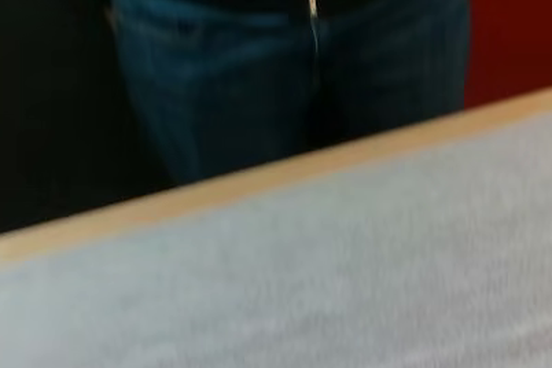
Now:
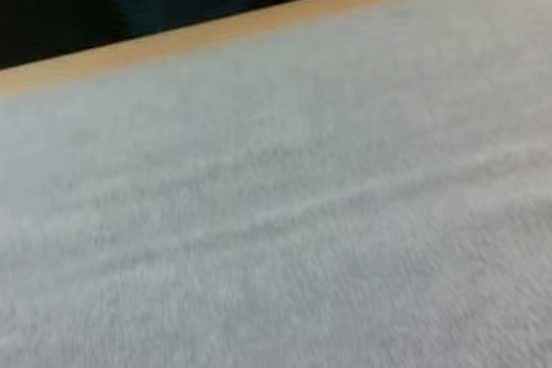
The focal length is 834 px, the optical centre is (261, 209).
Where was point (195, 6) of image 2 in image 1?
[232, 155]
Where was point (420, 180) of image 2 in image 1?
[462, 353]
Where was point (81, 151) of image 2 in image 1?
[128, 315]
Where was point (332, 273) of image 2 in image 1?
out of view
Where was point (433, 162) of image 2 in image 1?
[473, 332]
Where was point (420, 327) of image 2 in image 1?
out of view
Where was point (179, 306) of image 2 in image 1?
out of view
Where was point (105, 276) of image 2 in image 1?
out of view
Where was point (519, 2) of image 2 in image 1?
[547, 153]
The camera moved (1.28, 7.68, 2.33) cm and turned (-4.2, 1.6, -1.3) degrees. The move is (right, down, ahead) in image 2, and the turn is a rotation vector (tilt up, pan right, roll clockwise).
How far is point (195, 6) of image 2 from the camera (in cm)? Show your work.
Match in image 1: (232, 155)
Lens distortion: small
With the camera's turn undone = (232, 155) rotated by (4.2, -1.6, 1.3) degrees = (210, 92)
Parallax in y = 92 - 6 = 86 px
Pixels from centre = 92 - 209 = -117 px
Depth = (focal length · move down - pixels from centre · move ahead) / parallax = (834 · 7.68 - (-117) · 2.33) / 86 = (6405.12 - (-272.61)) / 86 = 6677.73 / 86 = 77.6 cm
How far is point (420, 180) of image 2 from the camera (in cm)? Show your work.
Match in image 1: (462, 353)
Lens distortion: small
With the camera's turn undone = (462, 353) rotated by (4.2, -1.6, 1.3) degrees = (433, 294)
Parallax in y = 294 - 180 = 114 px
Pixels from centre = 294 - 209 = 85 px
Depth = (focal length · move down - pixels from centre · move ahead) / parallax = (834 · 7.68 - 85 · 2.33) / 114 = (6405.12 - 198.05) / 114 = 6207.07 / 114 = 54.4 cm
